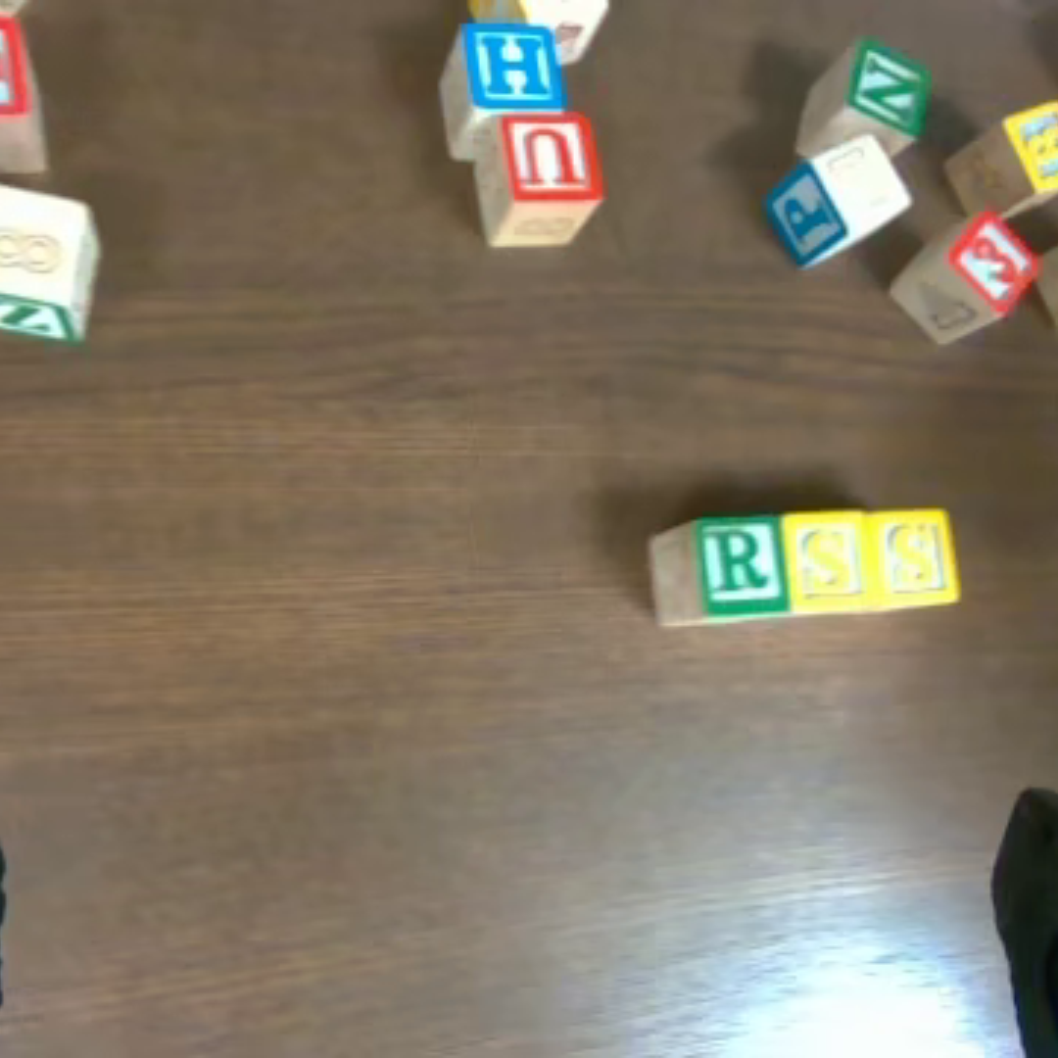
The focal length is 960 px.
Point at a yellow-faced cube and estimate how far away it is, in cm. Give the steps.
Position in the image: (909, 533)
Endpoints: (906, 513), (914, 606)
Size in the image = sqrt((914 - 906)^2 + (606 - 513)^2) = 93 px
Actual size ≈ 3.0 cm
Depth = focal length * actual size / size in the image = 960 * 3.0 / 93 = 31.0 cm
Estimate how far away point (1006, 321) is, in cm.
36.8
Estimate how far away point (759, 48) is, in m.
0.36
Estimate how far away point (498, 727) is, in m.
0.29
